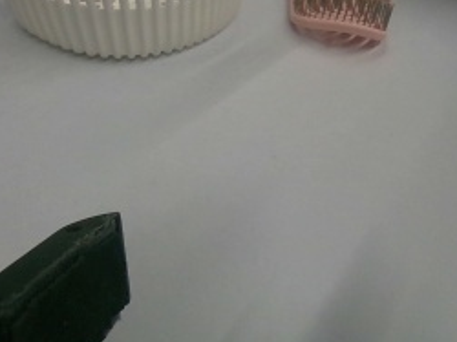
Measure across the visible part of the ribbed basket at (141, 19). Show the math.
Physical size ~ 12.1 cm
Edges: (17, 20), (231, 20)
Size in pixels = 231 - 17 = 214 px
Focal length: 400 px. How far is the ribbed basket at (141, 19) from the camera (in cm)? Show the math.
Distance = focal length * physical size / size in pixels = 400 * 12.1 / 214 = 22.6 cm
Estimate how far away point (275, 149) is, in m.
0.205
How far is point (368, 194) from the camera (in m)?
0.196
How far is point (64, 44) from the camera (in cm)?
21.6
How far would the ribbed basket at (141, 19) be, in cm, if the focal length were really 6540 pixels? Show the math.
Distance = focal length * physical size / size in pixels = 6540 * 12.1 / 214 = 369.8 cm
